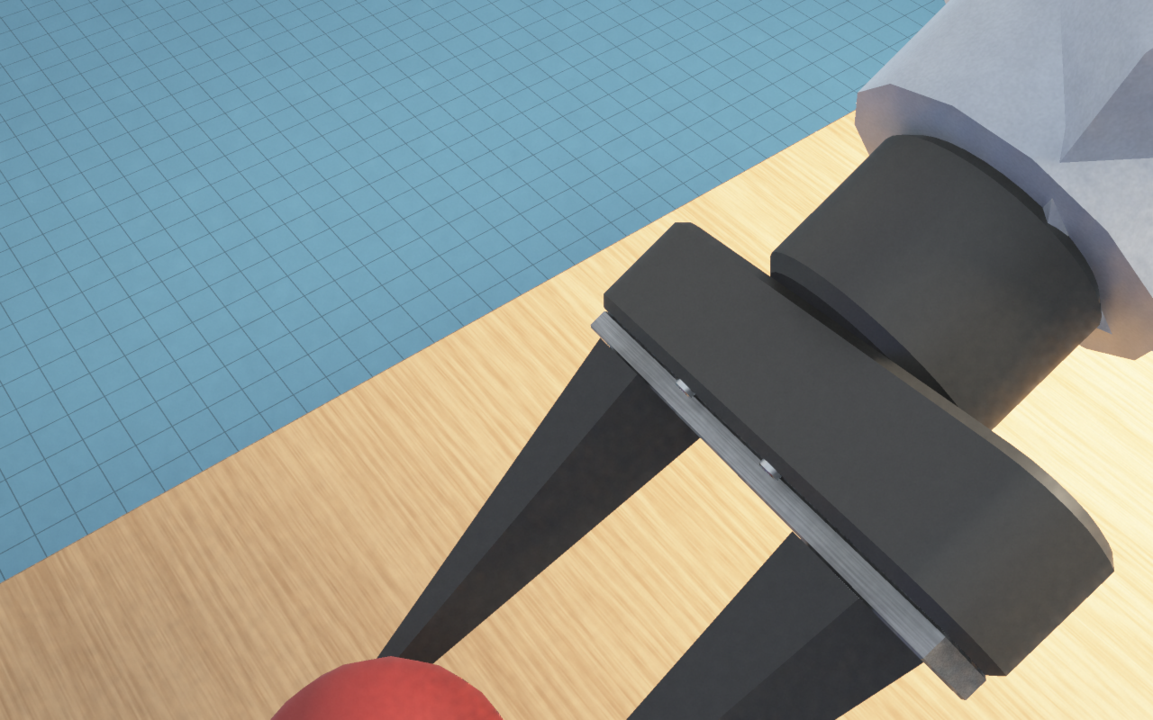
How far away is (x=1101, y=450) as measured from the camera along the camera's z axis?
1.452 feet

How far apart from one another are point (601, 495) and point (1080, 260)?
11.9cm

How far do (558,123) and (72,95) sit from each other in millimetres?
704

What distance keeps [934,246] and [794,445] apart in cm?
4.6

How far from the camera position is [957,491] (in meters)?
0.178

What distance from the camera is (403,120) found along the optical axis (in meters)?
1.525

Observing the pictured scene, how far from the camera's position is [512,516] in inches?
10.02

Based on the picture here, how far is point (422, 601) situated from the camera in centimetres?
26.2

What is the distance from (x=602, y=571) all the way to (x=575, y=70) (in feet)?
4.288

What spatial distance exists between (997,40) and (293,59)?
154.7 cm

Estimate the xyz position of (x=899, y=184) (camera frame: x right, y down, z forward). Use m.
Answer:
(0.064, -0.035, 0.211)

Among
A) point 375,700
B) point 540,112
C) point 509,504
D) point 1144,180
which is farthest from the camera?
point 540,112

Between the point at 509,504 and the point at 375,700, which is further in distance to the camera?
the point at 509,504

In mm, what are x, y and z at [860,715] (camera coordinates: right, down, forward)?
(98, 123, 371)

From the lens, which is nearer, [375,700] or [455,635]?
[375,700]

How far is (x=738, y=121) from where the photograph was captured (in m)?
1.535

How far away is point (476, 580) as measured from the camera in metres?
0.257

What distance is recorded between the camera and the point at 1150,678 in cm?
38.1

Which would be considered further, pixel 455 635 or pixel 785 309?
pixel 455 635

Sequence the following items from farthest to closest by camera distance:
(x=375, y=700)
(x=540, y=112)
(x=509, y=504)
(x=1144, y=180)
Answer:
(x=540, y=112)
(x=509, y=504)
(x=375, y=700)
(x=1144, y=180)

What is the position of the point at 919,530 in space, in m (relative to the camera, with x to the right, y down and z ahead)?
(0.057, 0.028, 0.178)

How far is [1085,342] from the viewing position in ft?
0.796

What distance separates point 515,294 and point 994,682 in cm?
98.3
